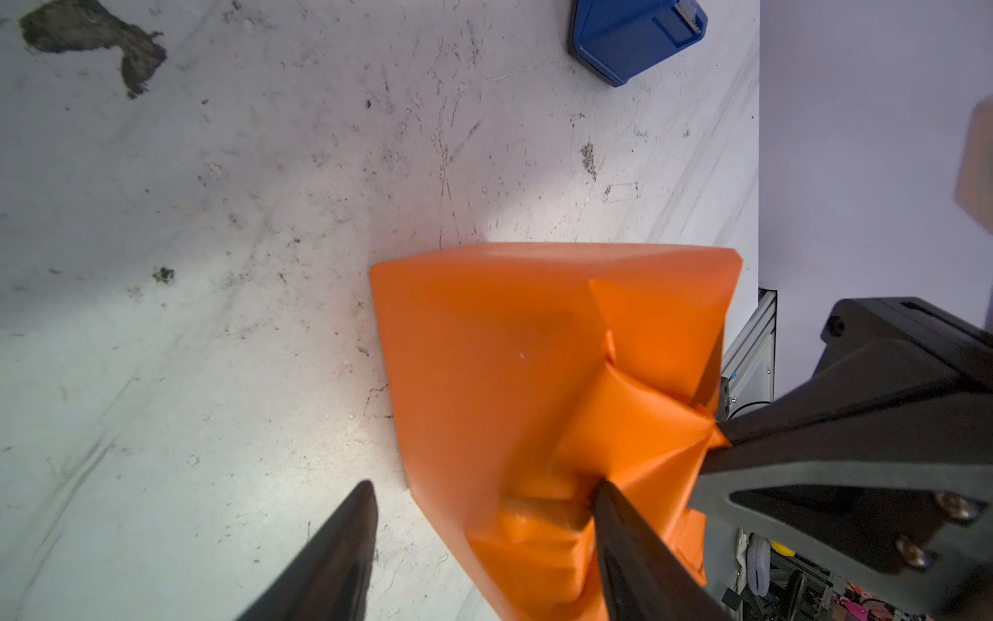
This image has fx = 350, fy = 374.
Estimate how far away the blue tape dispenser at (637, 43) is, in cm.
21.1
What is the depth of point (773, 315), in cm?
60.7
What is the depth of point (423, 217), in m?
0.19
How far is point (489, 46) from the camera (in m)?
0.20
